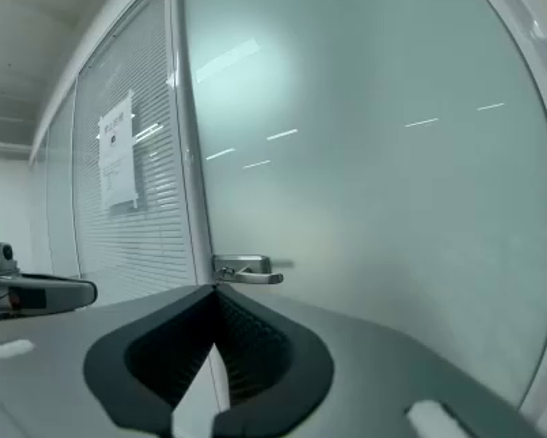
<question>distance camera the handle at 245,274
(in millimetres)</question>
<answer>490 millimetres.</answer>
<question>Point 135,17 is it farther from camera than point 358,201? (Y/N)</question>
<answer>Y.</answer>
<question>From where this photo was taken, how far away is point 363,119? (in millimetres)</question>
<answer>383 millimetres.</answer>
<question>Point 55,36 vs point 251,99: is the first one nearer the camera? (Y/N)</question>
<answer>N.</answer>
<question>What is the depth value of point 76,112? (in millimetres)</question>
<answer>831 millimetres.</answer>
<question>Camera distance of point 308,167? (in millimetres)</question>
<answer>439 millimetres.</answer>
